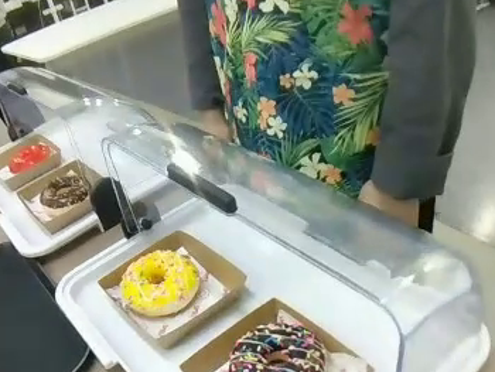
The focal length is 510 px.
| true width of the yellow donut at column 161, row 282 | 4 inches |
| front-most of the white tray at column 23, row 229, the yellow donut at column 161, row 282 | the yellow donut |
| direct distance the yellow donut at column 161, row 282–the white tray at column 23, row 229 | 12 inches |
